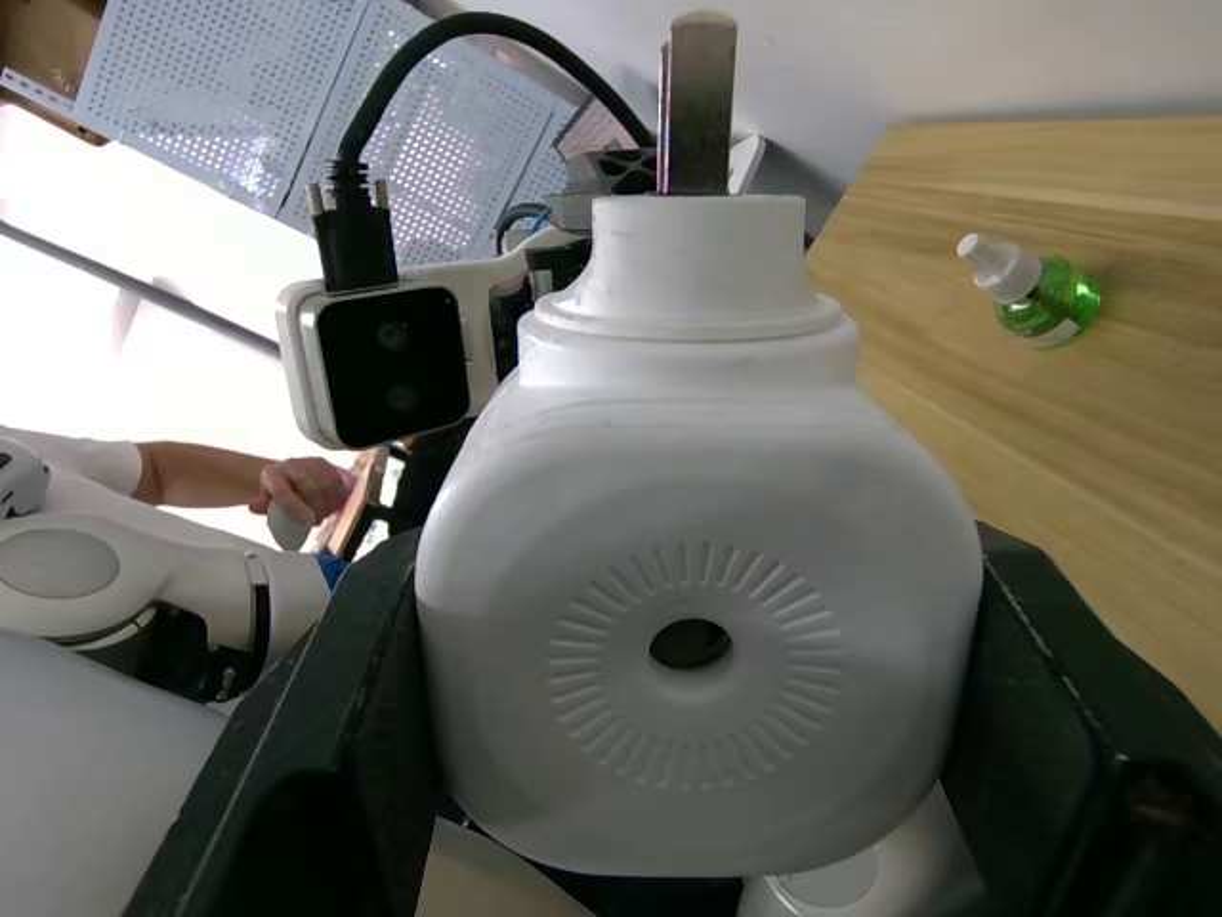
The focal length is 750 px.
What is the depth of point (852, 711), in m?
0.076
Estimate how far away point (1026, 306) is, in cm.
38.3
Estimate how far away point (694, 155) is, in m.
0.075
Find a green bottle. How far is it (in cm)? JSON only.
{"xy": [1045, 300], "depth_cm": 37.8}
